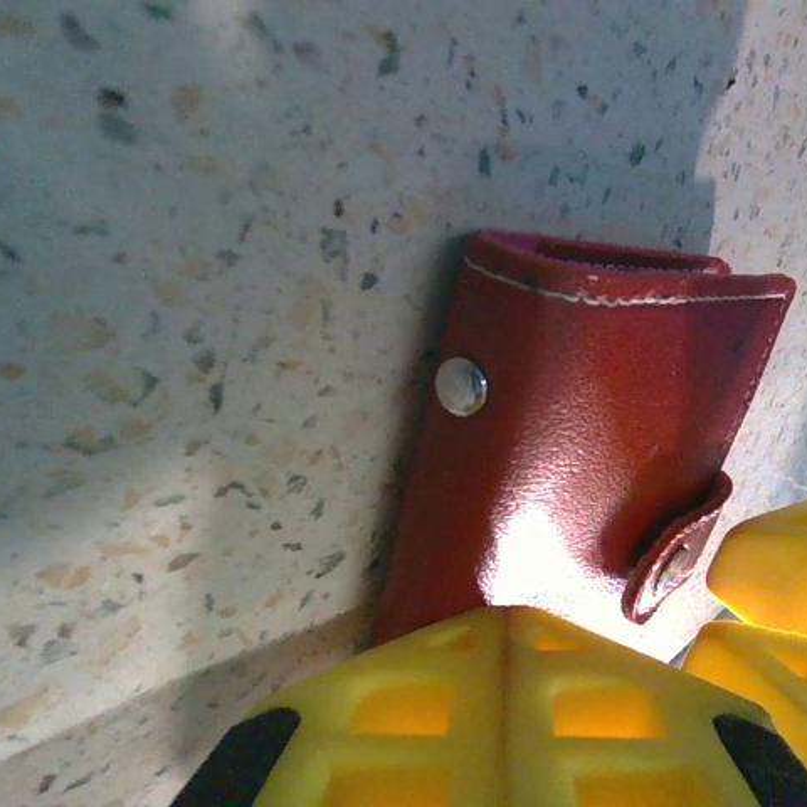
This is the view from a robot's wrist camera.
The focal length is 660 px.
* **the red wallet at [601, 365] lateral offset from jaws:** Right 1.1 centimetres.
